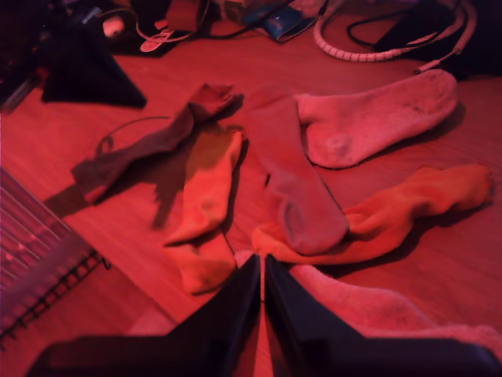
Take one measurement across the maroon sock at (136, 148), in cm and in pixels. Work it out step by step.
Actual size ~ 24.6 cm
Edge pixels: (79, 187), (230, 86)
Size in the image = sqrt((230 - 79)**2 + (187 - 86)**2) = 182 px
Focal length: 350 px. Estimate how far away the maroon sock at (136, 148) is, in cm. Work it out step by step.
Depth = focal length * actual size / size in the image = 350 * 24.6 / 182 = 47.3 cm
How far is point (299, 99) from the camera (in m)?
0.430
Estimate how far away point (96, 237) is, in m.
0.402
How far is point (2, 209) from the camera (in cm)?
108.7
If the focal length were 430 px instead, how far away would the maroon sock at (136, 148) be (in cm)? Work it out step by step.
Depth = focal length * actual size / size in the image = 430 * 24.6 / 182 = 58.1 cm
